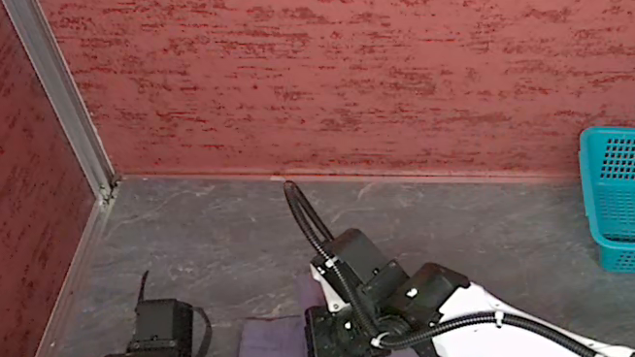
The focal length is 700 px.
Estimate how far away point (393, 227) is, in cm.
117.6
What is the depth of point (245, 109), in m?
1.150
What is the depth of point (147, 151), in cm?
123.4
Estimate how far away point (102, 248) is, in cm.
115.6
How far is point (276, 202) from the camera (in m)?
1.212
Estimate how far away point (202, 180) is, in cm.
125.3
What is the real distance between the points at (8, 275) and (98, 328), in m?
0.142
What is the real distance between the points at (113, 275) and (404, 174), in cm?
51.8
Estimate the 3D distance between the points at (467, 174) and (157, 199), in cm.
54.5
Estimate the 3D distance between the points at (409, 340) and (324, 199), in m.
0.617
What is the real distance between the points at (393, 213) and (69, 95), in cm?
54.8
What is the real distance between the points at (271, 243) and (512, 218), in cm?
40.4
